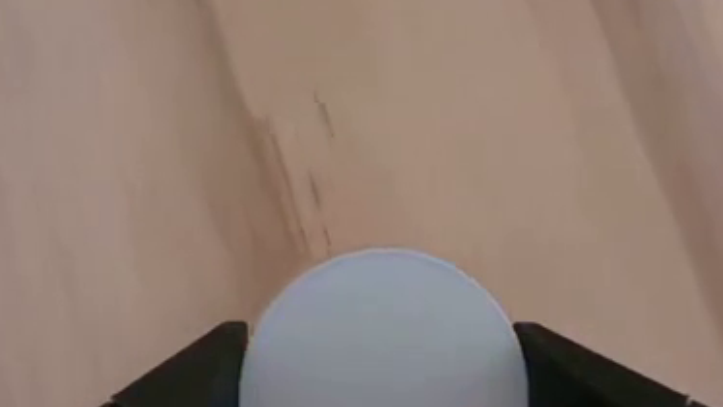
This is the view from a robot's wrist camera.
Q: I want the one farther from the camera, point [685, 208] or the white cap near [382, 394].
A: point [685, 208]
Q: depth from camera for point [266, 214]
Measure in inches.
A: 7.1 in
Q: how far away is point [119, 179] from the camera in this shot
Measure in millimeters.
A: 176 mm
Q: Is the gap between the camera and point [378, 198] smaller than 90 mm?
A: nope
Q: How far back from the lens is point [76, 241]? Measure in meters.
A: 0.172 m
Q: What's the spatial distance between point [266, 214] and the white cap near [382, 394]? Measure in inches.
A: 3.8 in
